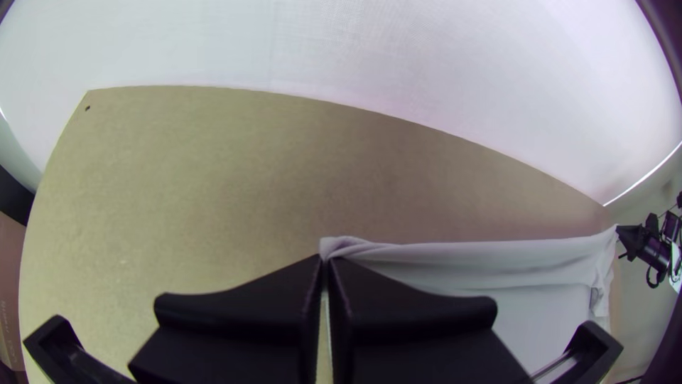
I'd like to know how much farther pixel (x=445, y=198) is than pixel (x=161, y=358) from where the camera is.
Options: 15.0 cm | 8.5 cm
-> 15.0 cm
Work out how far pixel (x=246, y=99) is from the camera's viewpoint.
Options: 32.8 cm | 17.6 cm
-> 17.6 cm
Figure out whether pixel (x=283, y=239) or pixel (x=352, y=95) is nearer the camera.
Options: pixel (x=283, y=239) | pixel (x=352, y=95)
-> pixel (x=283, y=239)
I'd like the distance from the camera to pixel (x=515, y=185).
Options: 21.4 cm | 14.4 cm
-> 21.4 cm
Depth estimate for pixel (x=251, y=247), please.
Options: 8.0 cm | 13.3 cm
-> 13.3 cm
